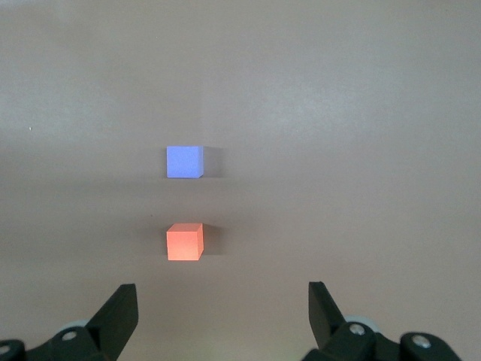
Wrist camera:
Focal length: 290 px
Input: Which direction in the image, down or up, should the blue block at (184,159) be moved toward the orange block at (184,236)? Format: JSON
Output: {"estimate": "down"}
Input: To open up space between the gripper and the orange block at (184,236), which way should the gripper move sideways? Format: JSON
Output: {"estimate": "right"}
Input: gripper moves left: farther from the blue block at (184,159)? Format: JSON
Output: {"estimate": false}
